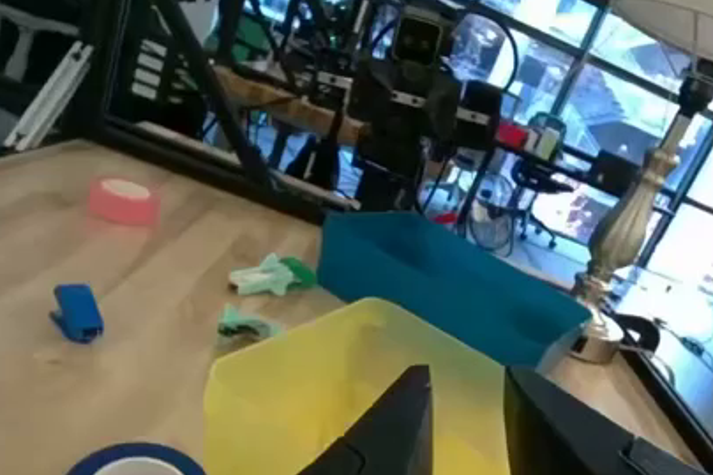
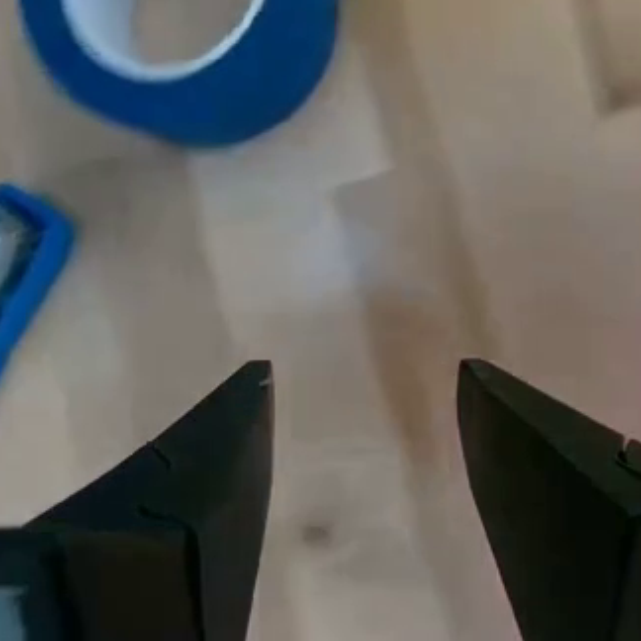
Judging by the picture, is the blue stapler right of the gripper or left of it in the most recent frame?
Left.
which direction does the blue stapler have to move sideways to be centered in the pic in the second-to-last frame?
Right.
